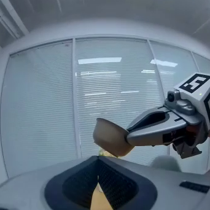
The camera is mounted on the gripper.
- How far back from the held bowl at x=112, y=137 is point x=177, y=70 along the optical axis?
1: 65.9cm
2: 42.2cm
3: 27.1cm
4: 102.7cm
- 4
- Camera distance of point x=88, y=62?
1: 105.2cm
2: 47.1cm
3: 70.4cm
- 1
- From where this photo was taken, how far away is point x=48, y=133?
1: 85.0cm
2: 51.5cm
- 1
- What distance is point x=103, y=87 from the camera at?
1: 59.3cm
2: 101.9cm
- 2
- Along the viewing direction, how far away is point x=137, y=74?
1: 290.3cm
2: 109.3cm
3: 178.2cm
- 2
- Would point x=161, y=86 be more than 190cm from the camera in this shot?
1: Yes
2: No
- 2
- So is point x=142, y=40 further from the camera than 300cm, would you say?
1: Yes
2: No
- 2
